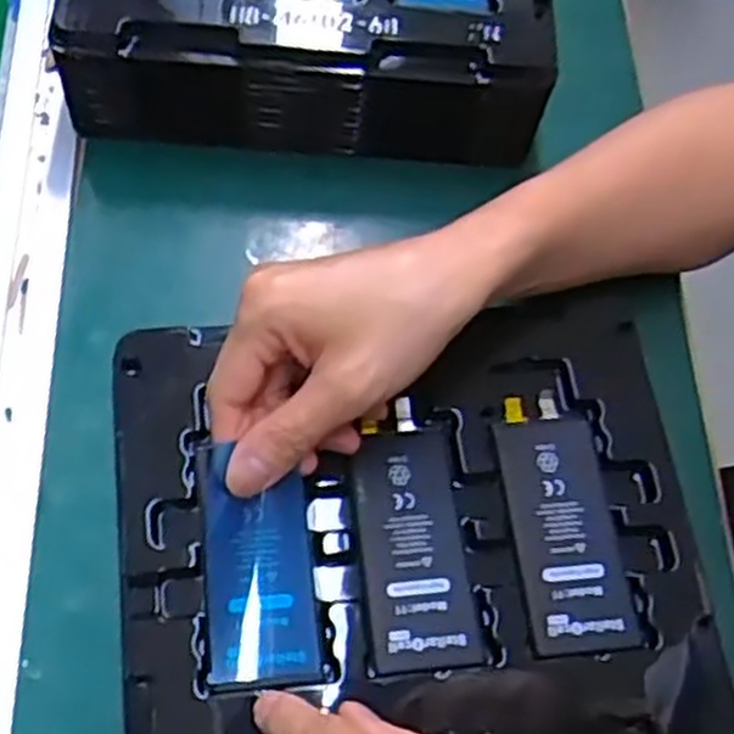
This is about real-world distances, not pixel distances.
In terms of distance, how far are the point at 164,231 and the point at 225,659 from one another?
21.3cm

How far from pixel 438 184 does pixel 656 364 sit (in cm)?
14.3

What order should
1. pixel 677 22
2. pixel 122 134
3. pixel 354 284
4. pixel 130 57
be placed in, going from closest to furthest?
pixel 354 284 → pixel 130 57 → pixel 122 134 → pixel 677 22

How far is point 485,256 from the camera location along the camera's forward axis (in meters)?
0.35

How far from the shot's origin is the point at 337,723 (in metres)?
0.30

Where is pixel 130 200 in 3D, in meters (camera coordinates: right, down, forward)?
(-0.120, -0.084, 0.462)

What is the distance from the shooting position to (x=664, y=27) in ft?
4.88

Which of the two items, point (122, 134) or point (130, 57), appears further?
point (122, 134)

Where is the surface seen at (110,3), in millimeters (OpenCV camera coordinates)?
(-118, -167, 419)

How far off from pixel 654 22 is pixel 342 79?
1217 millimetres

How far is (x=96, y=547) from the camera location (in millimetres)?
381

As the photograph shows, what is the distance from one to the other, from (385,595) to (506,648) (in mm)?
50

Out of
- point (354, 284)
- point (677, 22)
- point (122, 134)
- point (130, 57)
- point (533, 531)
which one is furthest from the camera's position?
point (677, 22)

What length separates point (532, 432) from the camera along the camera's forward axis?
40.0 centimetres

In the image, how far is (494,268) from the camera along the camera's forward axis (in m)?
0.35

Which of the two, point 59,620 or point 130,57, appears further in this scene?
point 130,57

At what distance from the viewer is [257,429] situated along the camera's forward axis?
346 millimetres

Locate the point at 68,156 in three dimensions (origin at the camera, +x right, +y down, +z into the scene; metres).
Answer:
(-0.152, -0.107, 0.461)

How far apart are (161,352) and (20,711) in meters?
0.16

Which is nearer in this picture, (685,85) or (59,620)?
(59,620)

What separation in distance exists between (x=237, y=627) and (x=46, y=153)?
0.27m

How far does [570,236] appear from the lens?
374 mm

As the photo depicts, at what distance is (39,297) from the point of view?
1.405 ft
